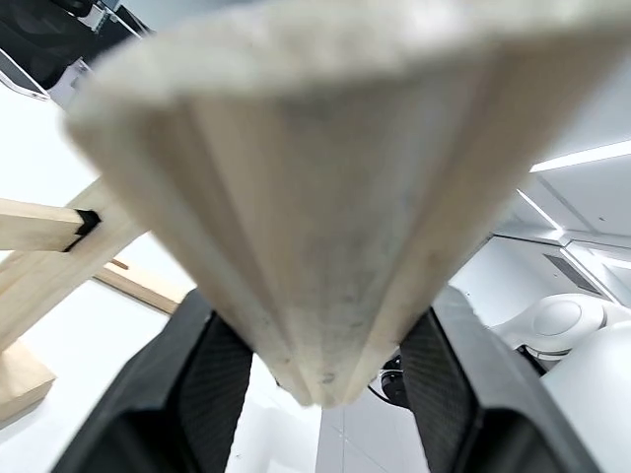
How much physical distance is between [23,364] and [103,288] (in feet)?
0.48

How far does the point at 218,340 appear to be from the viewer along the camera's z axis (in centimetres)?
6.5

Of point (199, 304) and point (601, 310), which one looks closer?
point (199, 304)

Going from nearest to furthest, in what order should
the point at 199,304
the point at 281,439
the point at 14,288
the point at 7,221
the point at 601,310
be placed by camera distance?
1. the point at 199,304
2. the point at 7,221
3. the point at 14,288
4. the point at 601,310
5. the point at 281,439

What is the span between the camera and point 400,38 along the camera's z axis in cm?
3.3

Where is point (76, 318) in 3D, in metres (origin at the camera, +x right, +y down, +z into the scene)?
(-0.230, 0.057, 0.280)

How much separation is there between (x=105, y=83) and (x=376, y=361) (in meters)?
0.08

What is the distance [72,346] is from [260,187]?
12.17 inches

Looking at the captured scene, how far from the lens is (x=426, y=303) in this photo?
0.211ft

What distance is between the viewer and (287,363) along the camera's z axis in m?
0.09

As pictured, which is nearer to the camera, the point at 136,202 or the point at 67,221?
the point at 136,202

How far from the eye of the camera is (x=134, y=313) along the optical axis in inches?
13.12

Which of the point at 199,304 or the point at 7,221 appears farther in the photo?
the point at 7,221

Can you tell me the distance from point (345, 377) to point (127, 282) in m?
0.34

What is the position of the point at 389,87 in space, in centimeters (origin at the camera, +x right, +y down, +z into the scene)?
(0.8, -1.9, 3.3)

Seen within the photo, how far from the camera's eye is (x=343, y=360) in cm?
8.0

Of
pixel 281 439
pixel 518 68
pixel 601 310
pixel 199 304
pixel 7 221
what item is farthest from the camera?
pixel 281 439

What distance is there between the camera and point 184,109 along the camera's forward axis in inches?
1.40

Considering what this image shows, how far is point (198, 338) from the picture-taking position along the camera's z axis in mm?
61

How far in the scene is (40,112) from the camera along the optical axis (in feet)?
1.81

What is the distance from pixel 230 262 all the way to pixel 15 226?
0.478 ft

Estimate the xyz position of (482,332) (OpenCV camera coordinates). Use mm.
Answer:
(32, 15, 60)
